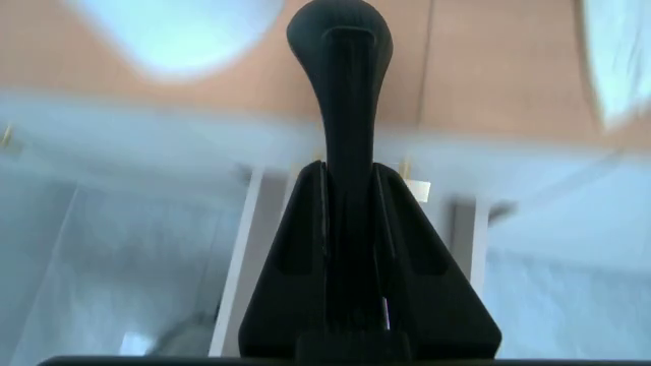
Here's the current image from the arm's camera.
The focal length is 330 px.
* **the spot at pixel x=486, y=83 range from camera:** 24.8 centimetres
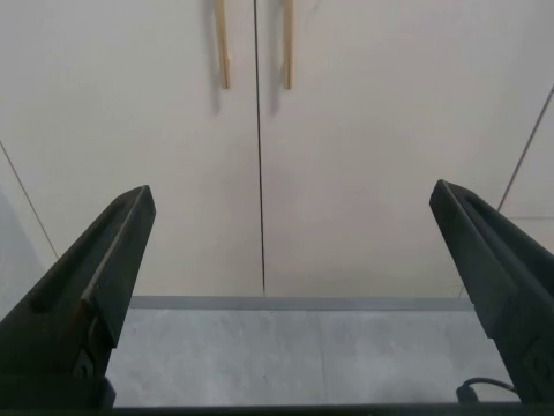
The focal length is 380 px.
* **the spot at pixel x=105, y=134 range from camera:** 56.5 centimetres
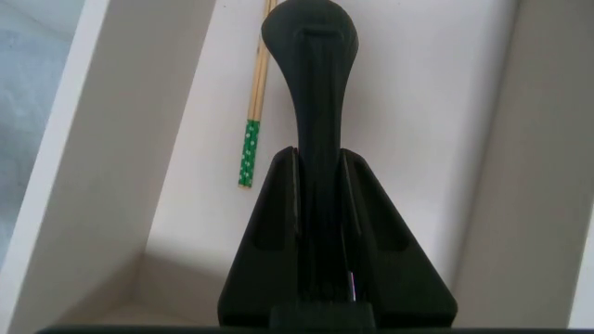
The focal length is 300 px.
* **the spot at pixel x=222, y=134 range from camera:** 34.9 centimetres
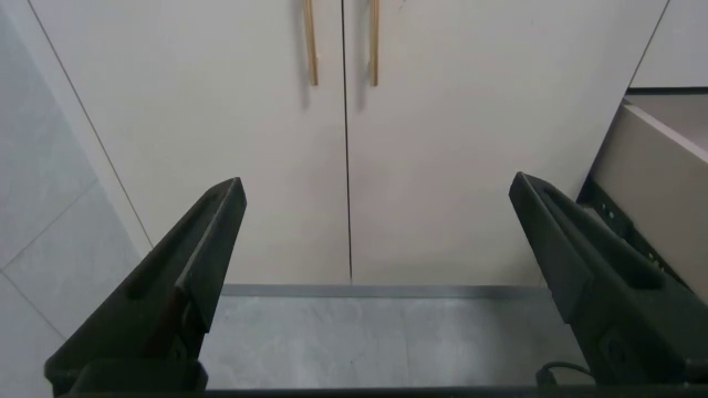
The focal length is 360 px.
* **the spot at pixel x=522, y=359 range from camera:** 77.0 centimetres
